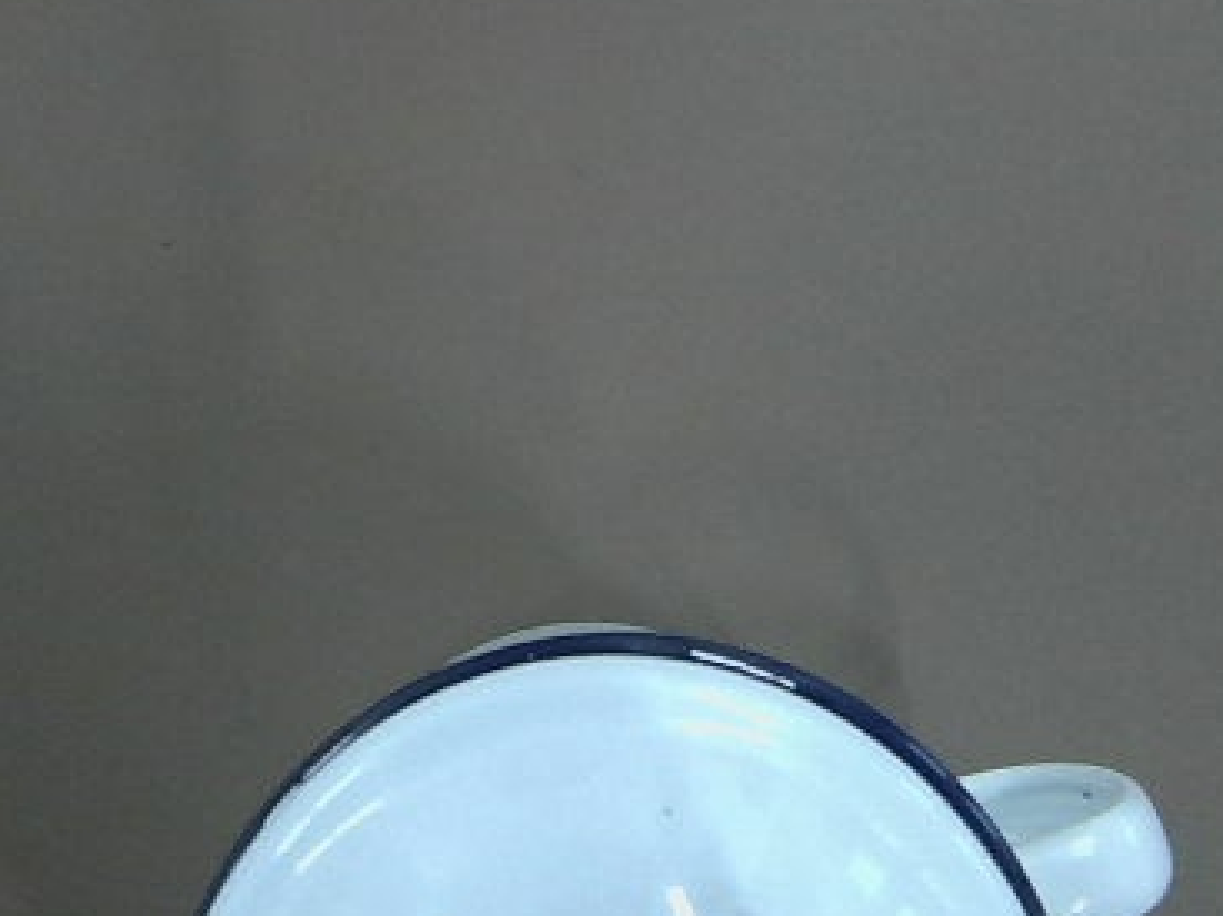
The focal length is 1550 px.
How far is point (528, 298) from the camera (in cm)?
29.5
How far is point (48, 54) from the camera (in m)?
0.30
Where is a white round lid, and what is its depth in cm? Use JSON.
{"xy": [608, 877], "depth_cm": 19.7}
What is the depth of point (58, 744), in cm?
28.5
